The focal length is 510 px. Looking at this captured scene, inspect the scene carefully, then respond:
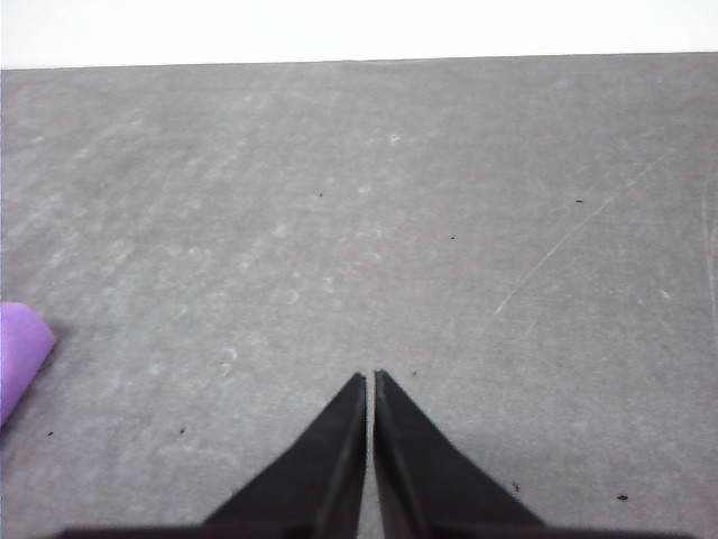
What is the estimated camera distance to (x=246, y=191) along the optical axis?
485 millimetres

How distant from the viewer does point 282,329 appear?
361 mm

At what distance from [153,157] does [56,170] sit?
4.13 inches

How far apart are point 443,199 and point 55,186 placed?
395mm

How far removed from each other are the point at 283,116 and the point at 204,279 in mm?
259

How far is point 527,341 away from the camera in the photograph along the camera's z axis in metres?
0.332

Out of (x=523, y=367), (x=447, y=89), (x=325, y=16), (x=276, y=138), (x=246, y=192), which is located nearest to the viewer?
(x=523, y=367)

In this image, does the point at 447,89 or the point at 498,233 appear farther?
the point at 447,89

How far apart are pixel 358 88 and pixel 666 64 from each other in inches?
14.00

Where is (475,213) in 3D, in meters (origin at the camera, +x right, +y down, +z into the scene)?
(0.090, -0.046, 0.429)

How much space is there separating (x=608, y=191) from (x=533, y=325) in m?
0.166

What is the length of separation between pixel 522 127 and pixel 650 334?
0.873 ft

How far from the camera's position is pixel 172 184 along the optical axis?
0.506 m

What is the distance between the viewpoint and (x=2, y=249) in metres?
0.456

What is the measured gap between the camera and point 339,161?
50.7 centimetres

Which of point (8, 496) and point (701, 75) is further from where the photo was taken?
point (701, 75)

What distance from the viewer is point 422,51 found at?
2.149 feet

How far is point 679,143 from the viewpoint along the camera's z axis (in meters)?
0.471

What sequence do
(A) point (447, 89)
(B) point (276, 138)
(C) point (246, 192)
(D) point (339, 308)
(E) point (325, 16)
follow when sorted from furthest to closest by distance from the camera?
(E) point (325, 16)
(A) point (447, 89)
(B) point (276, 138)
(C) point (246, 192)
(D) point (339, 308)

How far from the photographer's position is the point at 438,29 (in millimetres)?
634

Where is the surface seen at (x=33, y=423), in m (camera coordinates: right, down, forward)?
(-0.214, 0.099, 0.325)

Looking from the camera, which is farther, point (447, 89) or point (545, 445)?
point (447, 89)

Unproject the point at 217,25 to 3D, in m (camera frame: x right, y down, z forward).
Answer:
(-0.202, -0.323, 0.680)
